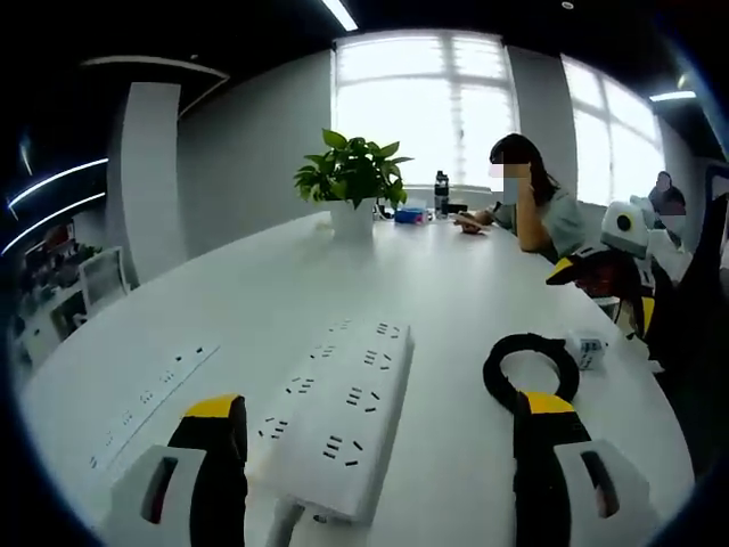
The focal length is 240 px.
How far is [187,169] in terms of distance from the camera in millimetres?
2218

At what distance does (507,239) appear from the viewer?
2.304ft

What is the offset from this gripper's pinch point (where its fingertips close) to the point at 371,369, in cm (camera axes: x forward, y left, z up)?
(6.2, 0.0, -1.6)

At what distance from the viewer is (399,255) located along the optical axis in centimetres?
56.2

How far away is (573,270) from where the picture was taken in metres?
0.228

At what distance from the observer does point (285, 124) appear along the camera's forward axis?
1.894m

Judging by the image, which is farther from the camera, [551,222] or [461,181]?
[461,181]

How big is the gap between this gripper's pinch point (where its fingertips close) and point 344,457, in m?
0.052

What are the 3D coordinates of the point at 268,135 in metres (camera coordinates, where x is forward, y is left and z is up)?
(1.955, 1.105, 1.569)

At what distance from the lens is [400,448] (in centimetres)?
14.7

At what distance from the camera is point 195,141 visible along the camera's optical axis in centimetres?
207.0

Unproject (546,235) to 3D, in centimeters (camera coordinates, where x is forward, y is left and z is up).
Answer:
(55.1, -48.7, 14.7)

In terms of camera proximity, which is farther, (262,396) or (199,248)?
(199,248)

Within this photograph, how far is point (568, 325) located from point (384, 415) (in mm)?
293

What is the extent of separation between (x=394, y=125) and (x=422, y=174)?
1.753ft

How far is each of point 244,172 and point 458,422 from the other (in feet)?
9.285

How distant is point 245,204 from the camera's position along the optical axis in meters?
2.279

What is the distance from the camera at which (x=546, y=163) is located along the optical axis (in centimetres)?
156.0

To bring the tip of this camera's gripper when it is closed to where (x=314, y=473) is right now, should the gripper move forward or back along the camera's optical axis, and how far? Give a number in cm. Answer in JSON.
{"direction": "back", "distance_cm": 2.4}

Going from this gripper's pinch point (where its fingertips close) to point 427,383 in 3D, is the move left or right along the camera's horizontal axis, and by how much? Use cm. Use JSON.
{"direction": "right", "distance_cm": 5.1}

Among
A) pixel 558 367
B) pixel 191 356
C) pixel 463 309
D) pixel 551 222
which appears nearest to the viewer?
pixel 558 367

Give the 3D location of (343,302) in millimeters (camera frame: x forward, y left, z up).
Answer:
(359, 48, -23)

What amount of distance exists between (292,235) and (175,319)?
0.615 meters

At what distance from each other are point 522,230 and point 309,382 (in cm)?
65.0

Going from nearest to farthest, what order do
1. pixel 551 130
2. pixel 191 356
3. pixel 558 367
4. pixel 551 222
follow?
pixel 558 367 < pixel 191 356 < pixel 551 222 < pixel 551 130

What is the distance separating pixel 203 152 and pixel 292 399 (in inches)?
133.22

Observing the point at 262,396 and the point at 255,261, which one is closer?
the point at 262,396
